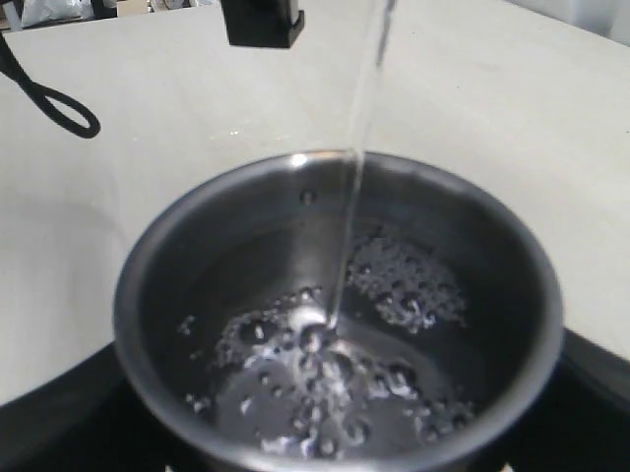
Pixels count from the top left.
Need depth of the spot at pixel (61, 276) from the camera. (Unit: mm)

Approx. 239 mm

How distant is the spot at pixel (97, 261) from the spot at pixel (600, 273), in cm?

Approx. 24.2 cm

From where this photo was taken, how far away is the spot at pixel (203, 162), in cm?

Approx. 31.0 cm

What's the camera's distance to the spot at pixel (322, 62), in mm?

Approx. 427 mm

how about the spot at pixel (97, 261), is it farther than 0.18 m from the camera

Yep

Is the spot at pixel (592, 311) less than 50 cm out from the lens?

Yep

